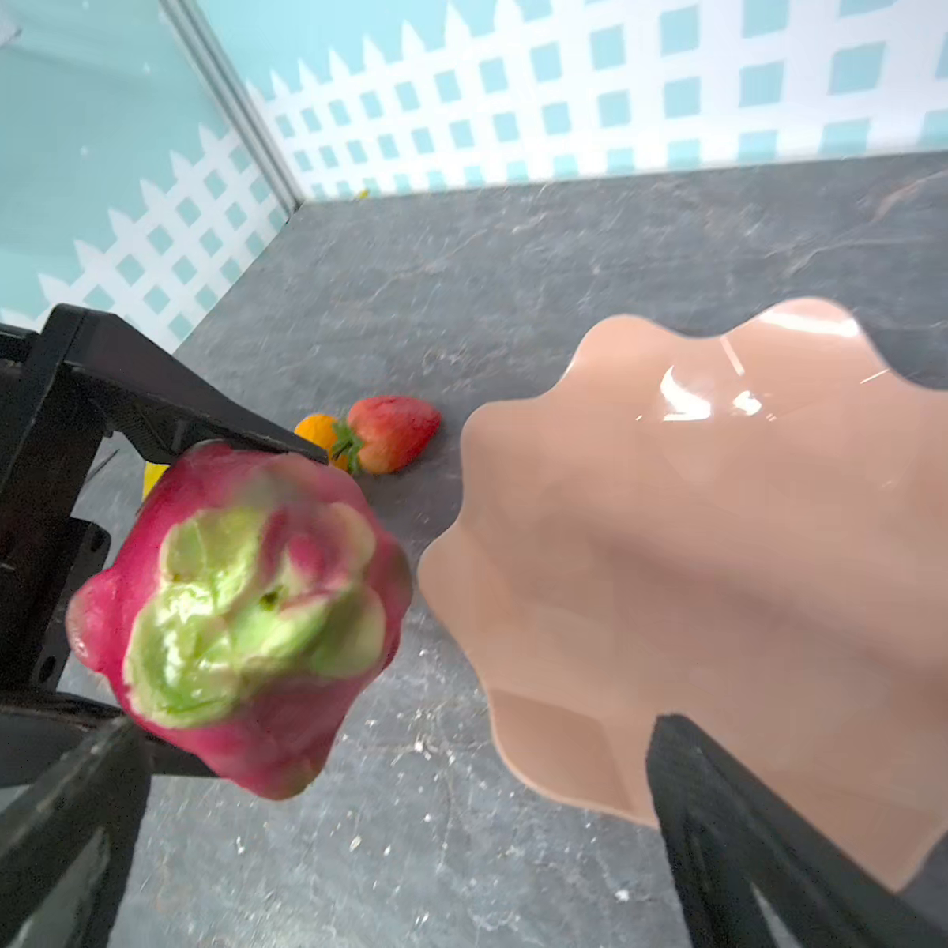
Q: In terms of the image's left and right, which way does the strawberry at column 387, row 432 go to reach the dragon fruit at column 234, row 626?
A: left
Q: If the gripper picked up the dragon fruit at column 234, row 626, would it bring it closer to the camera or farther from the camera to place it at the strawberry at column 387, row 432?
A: farther
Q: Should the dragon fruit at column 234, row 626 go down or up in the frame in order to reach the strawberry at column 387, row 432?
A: up
